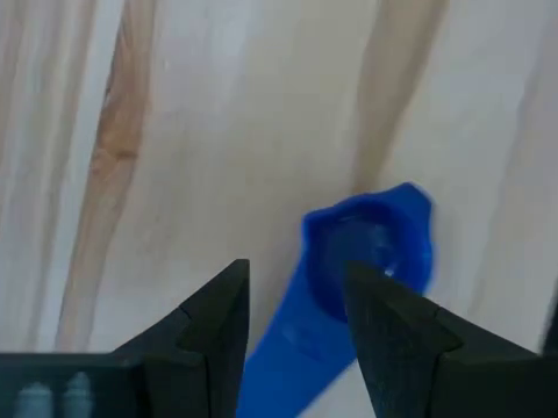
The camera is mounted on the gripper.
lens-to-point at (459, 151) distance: 18 centimetres
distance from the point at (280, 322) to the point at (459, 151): 11 centimetres
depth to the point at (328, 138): 16 centimetres
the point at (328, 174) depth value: 16 centimetres
